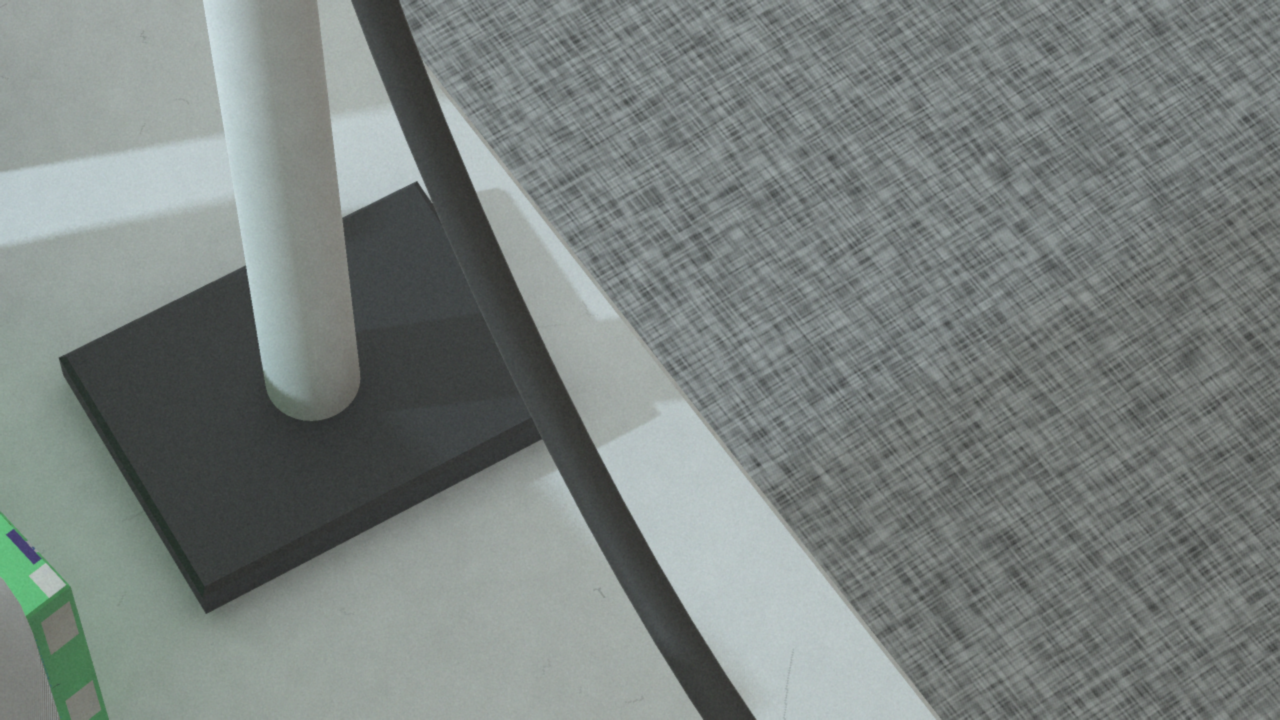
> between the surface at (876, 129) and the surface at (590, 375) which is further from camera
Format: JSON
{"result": "surface at (876, 129)"}
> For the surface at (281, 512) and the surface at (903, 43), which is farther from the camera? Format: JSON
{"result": "surface at (903, 43)"}
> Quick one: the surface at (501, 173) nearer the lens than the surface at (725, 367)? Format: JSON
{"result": true}
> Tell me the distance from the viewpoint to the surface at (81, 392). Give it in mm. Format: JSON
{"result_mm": 1081}
